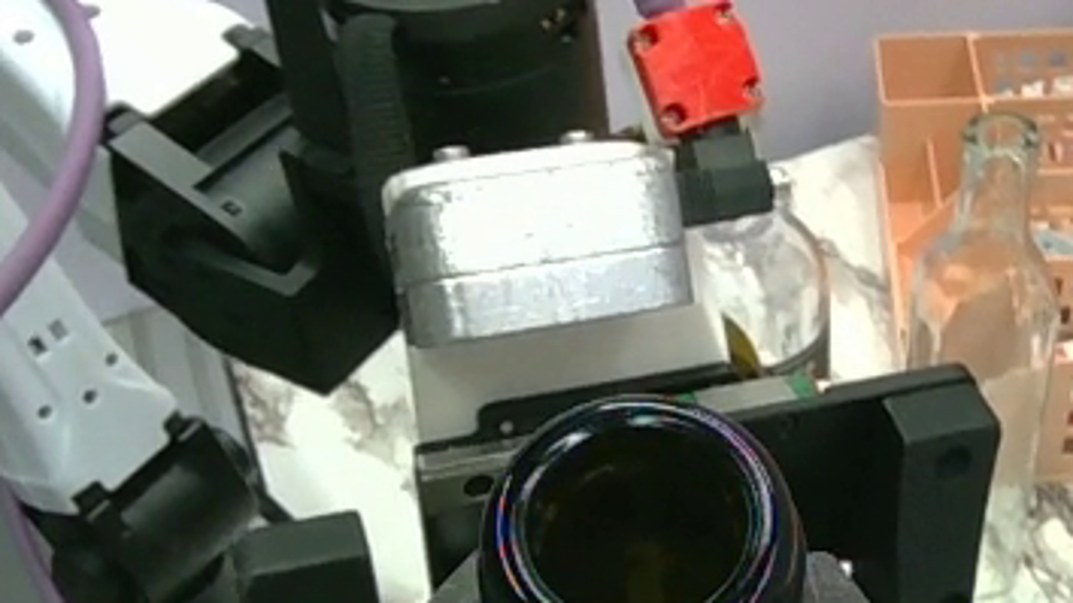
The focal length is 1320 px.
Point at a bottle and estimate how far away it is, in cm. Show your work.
Pixel: (986, 322)
Edge pixels: (908, 349), (1050, 360)
Apparent span = sqrt((1050 - 908)**2 + (360 - 349)**2) = 142 px
True span ~ 5.8 cm
Distance from the camera = focal length * true span / apparent span = 1320 * 5.8 / 142 = 53.9 cm
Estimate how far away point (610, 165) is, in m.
0.194
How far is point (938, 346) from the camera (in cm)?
54.5
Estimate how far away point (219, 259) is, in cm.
32.3
